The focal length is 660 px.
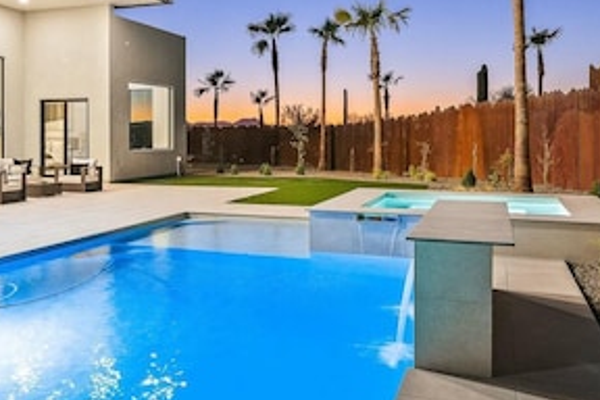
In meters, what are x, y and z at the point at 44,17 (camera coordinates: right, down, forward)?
(-6.67, -4.76, 16.24)

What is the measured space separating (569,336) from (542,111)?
1154 centimetres

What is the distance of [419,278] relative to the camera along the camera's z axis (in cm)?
382

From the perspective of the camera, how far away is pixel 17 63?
16215mm

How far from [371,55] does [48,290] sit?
17.0m

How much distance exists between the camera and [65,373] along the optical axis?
4324 millimetres

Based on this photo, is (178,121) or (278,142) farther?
(278,142)

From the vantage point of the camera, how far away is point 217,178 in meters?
19.2

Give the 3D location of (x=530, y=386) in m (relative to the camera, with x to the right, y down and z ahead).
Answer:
(1.16, 0.94, 3.72)

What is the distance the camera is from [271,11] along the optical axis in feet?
97.1

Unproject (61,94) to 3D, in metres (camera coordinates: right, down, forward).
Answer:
(-6.16, -2.72, 16.25)

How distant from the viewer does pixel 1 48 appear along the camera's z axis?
15568 millimetres

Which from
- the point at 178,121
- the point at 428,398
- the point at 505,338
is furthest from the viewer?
the point at 178,121

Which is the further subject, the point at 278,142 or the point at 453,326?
the point at 278,142

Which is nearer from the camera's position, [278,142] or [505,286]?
[505,286]

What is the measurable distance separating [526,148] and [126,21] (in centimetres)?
1006

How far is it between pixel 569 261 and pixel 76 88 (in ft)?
41.7

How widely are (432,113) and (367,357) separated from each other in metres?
15.7

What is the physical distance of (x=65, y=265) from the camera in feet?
24.1

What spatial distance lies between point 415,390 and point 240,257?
187 inches

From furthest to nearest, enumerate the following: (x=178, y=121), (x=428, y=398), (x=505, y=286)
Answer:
(x=178, y=121)
(x=505, y=286)
(x=428, y=398)

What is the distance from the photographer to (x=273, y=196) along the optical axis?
44.5 feet

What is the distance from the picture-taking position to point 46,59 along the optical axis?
1629cm
